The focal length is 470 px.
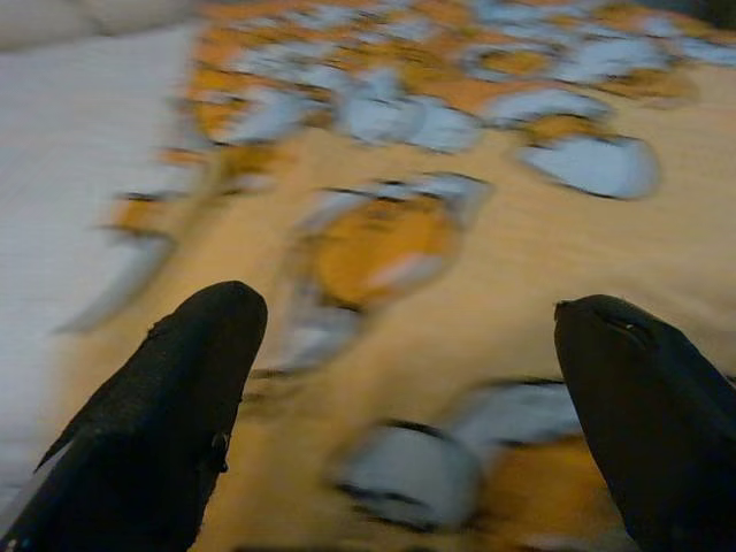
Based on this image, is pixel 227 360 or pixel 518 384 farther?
pixel 518 384

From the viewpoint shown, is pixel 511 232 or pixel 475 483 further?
pixel 511 232

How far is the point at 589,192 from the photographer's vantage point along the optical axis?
43.3cm

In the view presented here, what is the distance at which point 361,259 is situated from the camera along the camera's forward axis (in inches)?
14.53

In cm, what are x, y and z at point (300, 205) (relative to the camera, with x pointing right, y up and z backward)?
(-6.4, 6.9, -43.1)

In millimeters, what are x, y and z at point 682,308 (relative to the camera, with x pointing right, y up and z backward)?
(225, -20, -339)

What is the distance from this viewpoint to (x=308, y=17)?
1018 millimetres

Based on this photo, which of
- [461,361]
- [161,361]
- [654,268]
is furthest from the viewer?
[654,268]

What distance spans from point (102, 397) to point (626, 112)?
64.4 centimetres

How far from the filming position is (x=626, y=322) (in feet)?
0.261

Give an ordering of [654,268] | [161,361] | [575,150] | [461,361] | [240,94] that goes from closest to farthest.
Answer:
[161,361] → [461,361] → [654,268] → [575,150] → [240,94]

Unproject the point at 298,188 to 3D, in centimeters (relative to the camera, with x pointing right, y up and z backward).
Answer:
(-7.0, 9.0, -45.3)

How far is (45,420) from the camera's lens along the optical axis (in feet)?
1.111

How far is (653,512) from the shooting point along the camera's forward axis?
6.9 cm

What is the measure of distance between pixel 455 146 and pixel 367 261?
21.5cm

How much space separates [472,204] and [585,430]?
35.1cm

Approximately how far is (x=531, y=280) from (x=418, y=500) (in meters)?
0.174

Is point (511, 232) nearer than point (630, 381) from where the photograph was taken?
No

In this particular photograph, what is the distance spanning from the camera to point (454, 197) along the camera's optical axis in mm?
430

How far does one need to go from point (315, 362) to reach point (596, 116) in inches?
18.20

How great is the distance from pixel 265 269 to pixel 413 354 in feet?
0.455

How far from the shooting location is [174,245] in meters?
0.412

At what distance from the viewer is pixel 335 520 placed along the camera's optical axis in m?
0.314
